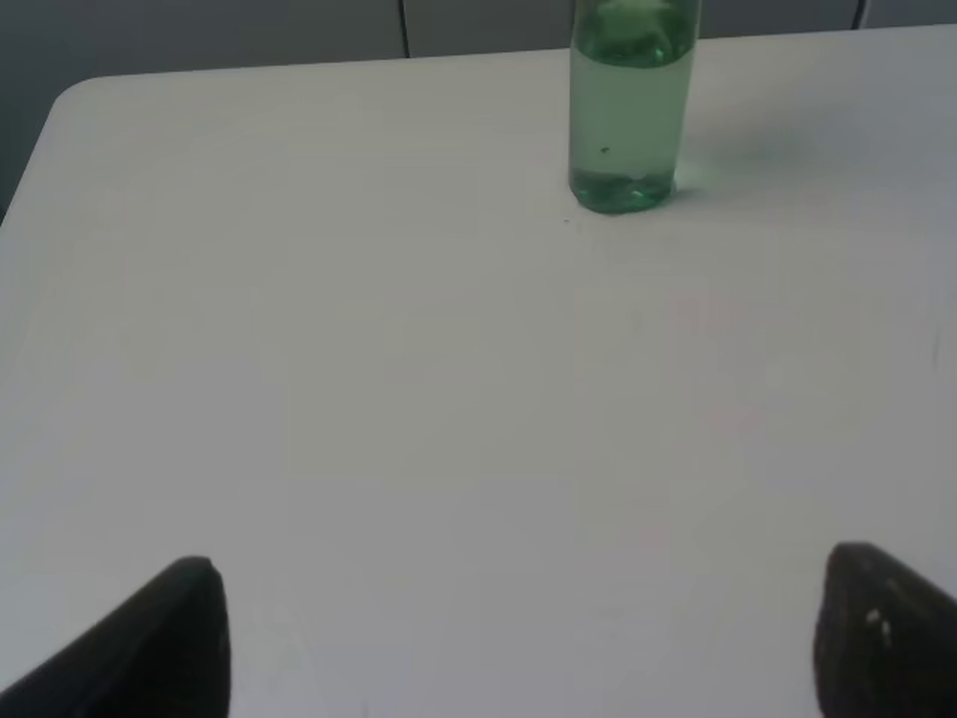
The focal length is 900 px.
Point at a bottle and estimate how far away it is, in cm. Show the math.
Position in the image: (633, 45)
Endpoints: (572, 105), (684, 107)
Apparent size = sqrt((684 - 572)**2 + (107 - 105)**2) = 112 px
Physical size ~ 6.1 cm
Depth = focal length * physical size / apparent size = 900 * 6.1 / 112 = 49.0 cm
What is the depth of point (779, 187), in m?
0.556
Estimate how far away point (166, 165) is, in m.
0.577
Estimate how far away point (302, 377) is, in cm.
47.0
